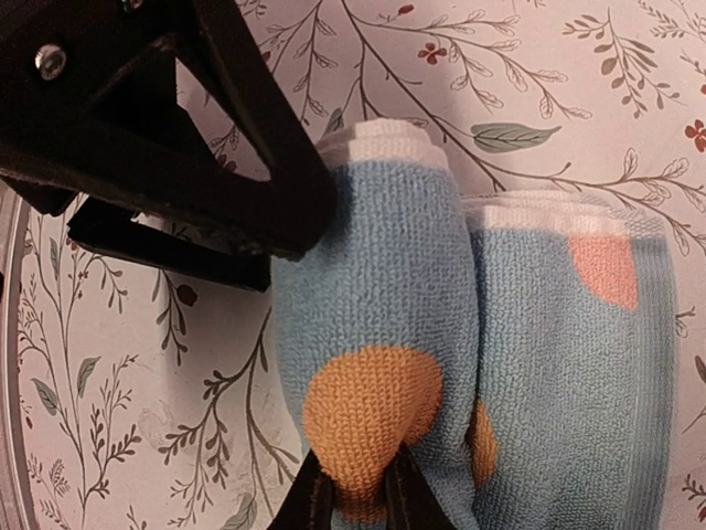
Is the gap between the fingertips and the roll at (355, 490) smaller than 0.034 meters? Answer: yep
